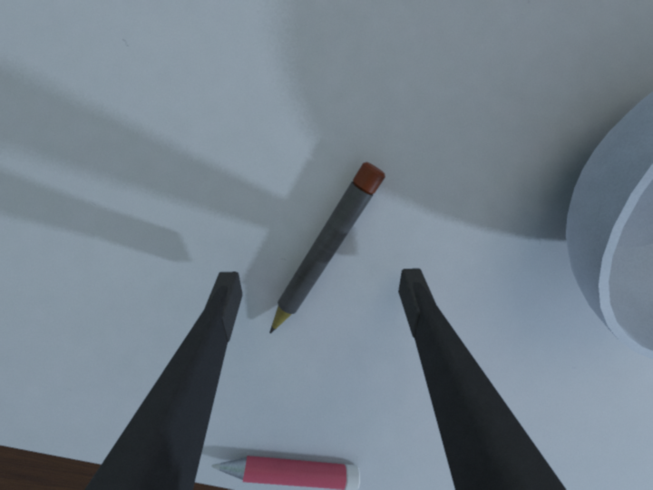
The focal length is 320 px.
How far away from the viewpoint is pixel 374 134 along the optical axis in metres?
0.123

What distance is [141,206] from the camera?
5.22 inches

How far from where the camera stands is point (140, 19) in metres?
0.104

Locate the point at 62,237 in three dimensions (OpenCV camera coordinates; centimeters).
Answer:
(-11.3, -0.3, 13.7)

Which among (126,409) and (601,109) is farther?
(126,409)

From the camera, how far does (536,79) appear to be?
11.7 centimetres

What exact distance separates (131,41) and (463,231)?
5.72 inches

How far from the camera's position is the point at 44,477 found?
1.261 meters

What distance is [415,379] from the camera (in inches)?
7.40

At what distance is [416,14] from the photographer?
0.349ft

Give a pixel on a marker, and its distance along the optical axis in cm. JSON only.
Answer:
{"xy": [292, 473], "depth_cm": 20.8}

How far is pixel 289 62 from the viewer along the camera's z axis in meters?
0.111

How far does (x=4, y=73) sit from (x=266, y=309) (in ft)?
0.429

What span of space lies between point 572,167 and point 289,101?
11.8 cm

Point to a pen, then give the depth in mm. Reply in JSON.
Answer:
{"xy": [328, 240], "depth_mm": 132}

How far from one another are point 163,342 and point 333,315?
0.089m

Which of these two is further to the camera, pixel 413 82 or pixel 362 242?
pixel 362 242

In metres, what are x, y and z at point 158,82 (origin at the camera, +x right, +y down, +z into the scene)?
(-0.059, -0.057, 0.112)
